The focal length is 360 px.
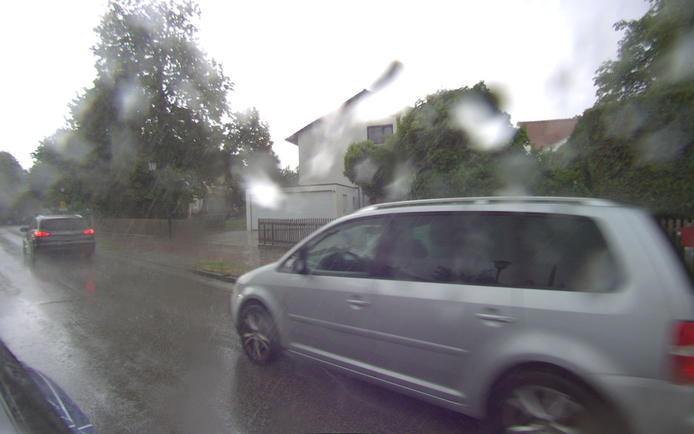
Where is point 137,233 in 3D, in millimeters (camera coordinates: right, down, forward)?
(-13330, 1107, 23614)

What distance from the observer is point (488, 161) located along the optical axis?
8973 millimetres

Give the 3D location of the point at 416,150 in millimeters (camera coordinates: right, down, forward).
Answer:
(1964, -1667, 9438)

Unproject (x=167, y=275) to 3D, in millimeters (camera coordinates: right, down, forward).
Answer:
(-4664, 1535, 9640)

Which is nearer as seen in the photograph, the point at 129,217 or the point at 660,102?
the point at 660,102

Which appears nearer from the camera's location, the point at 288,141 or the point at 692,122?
the point at 692,122

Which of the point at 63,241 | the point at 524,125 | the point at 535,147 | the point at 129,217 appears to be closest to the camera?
the point at 535,147

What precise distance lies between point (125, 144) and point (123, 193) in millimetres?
5857

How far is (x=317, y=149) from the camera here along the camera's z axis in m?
27.9

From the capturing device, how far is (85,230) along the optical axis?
12.5 metres

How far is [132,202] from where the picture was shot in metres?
27.7

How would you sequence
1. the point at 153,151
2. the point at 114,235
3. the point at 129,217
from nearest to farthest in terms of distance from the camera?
the point at 153,151, the point at 114,235, the point at 129,217

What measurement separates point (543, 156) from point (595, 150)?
126 centimetres

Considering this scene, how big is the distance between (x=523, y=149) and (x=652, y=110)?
3038mm

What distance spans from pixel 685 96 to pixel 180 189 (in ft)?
79.4

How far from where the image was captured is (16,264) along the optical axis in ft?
40.5

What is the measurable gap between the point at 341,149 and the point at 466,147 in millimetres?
18901

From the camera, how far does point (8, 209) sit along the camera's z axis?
7119 cm

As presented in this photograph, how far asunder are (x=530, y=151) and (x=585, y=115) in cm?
130

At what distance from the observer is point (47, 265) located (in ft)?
36.7

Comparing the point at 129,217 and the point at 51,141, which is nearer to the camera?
the point at 129,217

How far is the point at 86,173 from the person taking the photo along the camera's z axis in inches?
997

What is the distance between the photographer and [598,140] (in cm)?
701
